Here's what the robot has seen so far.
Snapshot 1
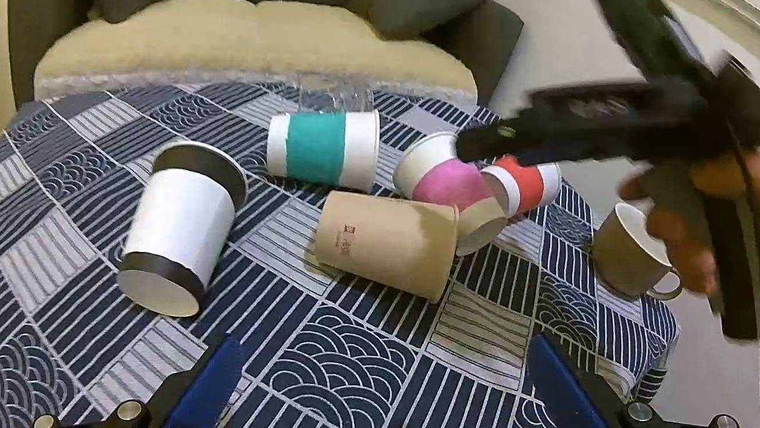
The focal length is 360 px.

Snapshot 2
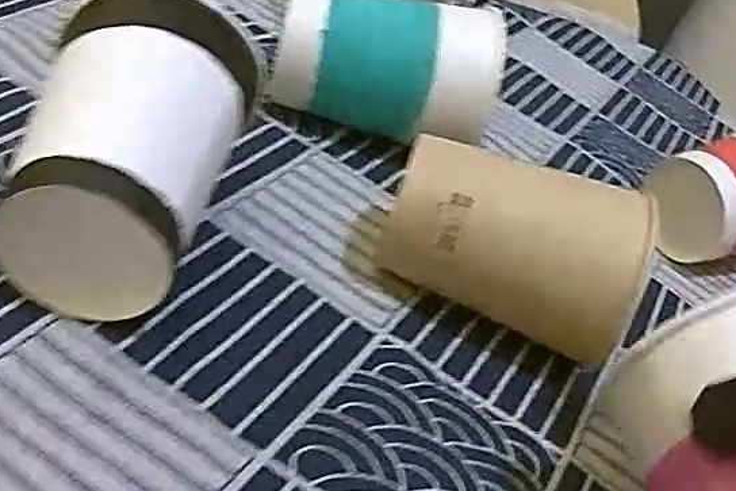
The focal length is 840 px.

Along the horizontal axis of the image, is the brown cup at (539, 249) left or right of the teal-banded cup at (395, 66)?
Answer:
right
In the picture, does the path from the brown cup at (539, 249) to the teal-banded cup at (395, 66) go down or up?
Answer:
up
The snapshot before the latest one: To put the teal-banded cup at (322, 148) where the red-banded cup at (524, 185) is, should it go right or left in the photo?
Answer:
right
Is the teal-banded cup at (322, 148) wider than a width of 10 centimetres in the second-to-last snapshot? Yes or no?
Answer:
no
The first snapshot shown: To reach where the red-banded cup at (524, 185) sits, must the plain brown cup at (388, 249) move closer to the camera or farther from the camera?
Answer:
farther
